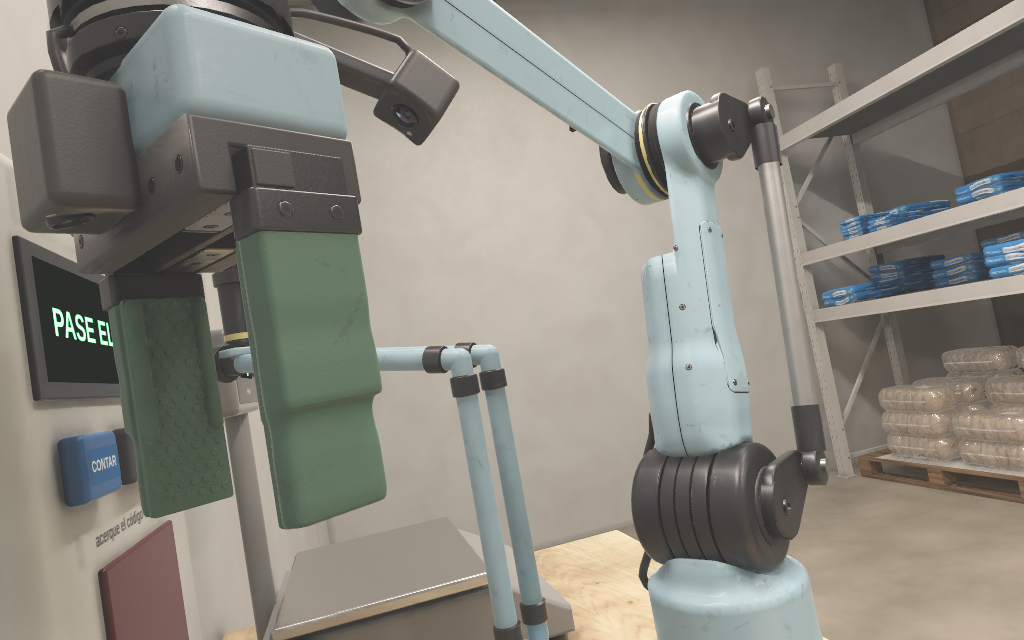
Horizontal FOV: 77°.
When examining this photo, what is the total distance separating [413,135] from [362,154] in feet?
13.369

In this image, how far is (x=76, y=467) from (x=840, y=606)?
3.011 metres

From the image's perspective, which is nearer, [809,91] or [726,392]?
[726,392]

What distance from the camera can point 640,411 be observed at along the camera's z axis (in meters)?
4.404

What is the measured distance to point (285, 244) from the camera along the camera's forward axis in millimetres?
161

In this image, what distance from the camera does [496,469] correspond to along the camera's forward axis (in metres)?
4.114

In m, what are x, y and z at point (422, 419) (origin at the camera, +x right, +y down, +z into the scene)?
(-0.562, 0.625, 4.031)

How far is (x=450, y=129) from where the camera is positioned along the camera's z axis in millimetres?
4276

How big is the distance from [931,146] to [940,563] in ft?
12.565

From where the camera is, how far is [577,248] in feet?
14.480

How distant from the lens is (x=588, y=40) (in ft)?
15.102

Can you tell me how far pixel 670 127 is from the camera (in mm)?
428

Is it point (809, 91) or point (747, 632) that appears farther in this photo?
point (809, 91)

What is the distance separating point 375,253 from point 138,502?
3791mm

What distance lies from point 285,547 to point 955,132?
6010mm

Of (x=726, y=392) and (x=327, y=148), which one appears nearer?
(x=327, y=148)

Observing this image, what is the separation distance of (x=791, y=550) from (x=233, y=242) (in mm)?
3680

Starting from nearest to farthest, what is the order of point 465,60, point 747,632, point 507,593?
point 747,632, point 507,593, point 465,60

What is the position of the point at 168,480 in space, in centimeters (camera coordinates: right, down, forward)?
(-11.8, 5.5, 22.0)

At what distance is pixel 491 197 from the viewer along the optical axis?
429.7 cm

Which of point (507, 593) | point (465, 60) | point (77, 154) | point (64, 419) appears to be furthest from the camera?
point (465, 60)

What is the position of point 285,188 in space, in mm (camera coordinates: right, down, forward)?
(-58, -34, 164)

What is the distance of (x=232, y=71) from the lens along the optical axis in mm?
166
